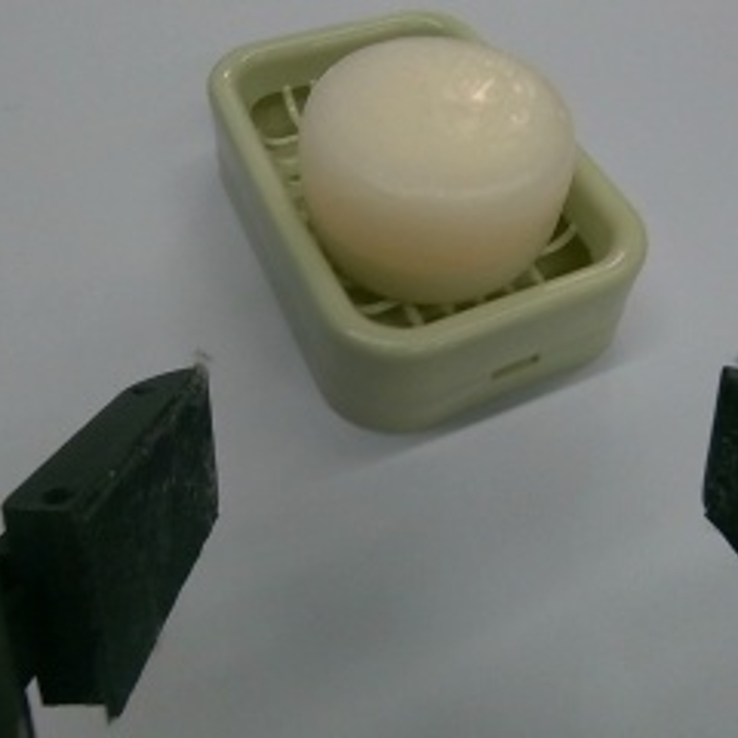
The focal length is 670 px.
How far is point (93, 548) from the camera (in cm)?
6.6
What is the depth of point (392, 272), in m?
0.153
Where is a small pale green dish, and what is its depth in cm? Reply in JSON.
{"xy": [410, 361], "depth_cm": 14.4}
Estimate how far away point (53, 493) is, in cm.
6.7
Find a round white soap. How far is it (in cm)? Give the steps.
Location: (438, 142)
Opposite edges: (302, 170), (570, 170)
Apparent span = 570 − 302 = 268 px
Actual span ≈ 6.1 cm
Distance = focal length × actual span ÷ apparent span = 670 × 6.1 ÷ 268 = 15.2 cm
